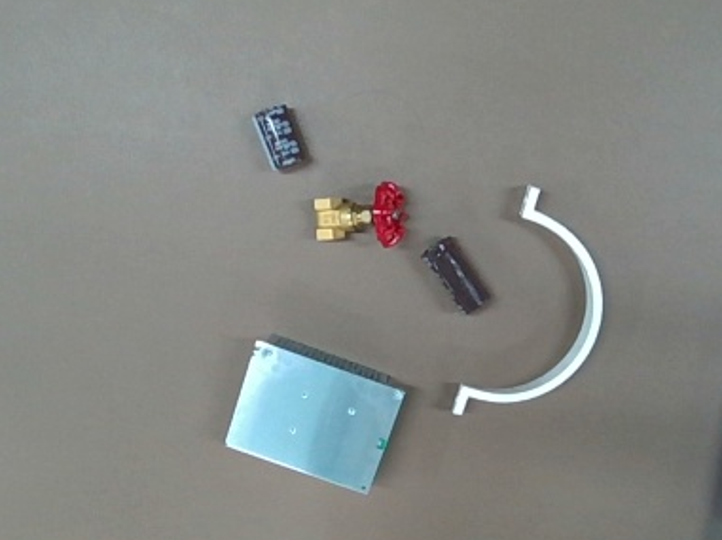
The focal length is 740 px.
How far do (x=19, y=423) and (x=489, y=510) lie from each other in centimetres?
44.0

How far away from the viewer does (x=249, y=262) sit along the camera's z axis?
63.7 centimetres

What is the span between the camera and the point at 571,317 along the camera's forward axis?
62.0 centimetres

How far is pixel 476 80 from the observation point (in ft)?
1.983

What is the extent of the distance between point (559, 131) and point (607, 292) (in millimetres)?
139

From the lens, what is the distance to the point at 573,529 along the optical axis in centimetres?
64.2

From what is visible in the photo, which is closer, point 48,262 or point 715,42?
point 715,42

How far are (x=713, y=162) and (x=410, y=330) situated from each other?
282mm

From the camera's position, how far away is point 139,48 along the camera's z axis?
62.4cm

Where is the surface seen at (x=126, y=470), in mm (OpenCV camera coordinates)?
(-218, 187, 670)

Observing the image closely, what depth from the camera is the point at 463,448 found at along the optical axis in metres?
0.641

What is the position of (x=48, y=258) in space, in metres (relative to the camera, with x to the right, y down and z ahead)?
(-0.276, -0.009, 0.651)

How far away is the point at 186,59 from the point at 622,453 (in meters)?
0.501

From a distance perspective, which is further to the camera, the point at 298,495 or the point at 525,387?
the point at 298,495

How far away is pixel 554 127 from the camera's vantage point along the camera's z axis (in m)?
0.604

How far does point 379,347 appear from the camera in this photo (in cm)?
63.7

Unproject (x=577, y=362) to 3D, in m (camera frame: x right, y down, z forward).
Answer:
(0.179, 0.077, 0.601)

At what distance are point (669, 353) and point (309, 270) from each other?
1.033 feet

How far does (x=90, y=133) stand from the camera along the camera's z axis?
635mm

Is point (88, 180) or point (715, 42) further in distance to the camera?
point (88, 180)

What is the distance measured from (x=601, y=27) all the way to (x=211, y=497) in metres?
0.523
